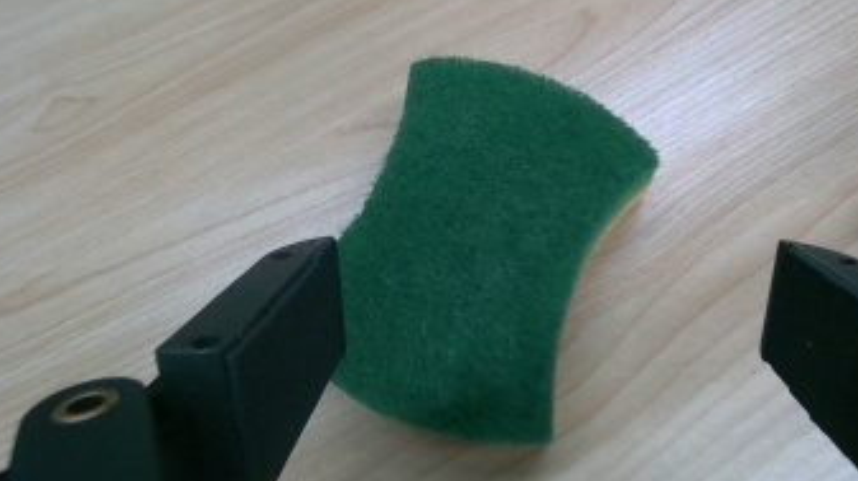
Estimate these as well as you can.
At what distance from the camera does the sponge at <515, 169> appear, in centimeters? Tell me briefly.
The distance from the camera to the sponge at <515, 169> is 15 centimeters.
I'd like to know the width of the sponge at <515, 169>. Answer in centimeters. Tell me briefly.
The span of the sponge at <515, 169> from edge to edge is 6 centimeters.
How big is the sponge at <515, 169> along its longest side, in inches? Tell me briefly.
End to end, the sponge at <515, 169> spans about 4 inches.
